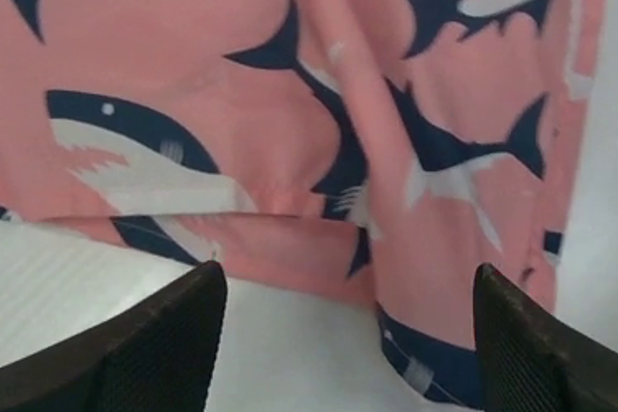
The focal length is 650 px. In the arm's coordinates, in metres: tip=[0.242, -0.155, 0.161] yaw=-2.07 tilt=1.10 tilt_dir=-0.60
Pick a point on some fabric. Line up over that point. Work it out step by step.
Fabric: at (280, 38)
Spot straight below the gripper: (291, 306)
Gap right in the picture ~ -0.011 m
Gap up in the picture ~ 0.114 m
Picture right, in the arm's axes = (cos(yaw), sin(yaw)) = (cos(-2.07), sin(-2.07)) = (-0.479, -0.878)
Picture up, in the arm's axes = (-sin(yaw), cos(yaw)) = (0.878, -0.479)
Move = gap right * picture right + gap up * picture up = -0.011 * (-0.479, -0.878) + 0.114 * (0.878, -0.479) = (0.105, -0.045) m
Target = tip + move = (0.242, -0.155) + (0.105, -0.045) = (0.347, -0.200) m
Length of the move = sqrt(0.105**2 + (-0.045)**2) = 0.114 m
Lined up to begin with (within 0.02 m)? 0.114 >= 0.02, so no
